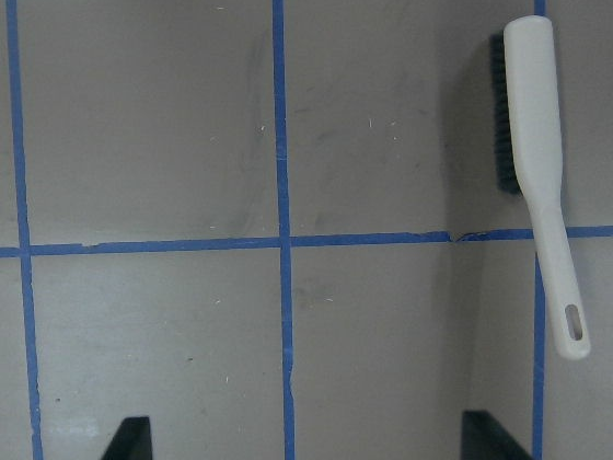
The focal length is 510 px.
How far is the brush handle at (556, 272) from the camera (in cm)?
40.3
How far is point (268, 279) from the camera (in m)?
0.478
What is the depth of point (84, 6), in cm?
46.0
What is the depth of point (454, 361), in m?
0.481
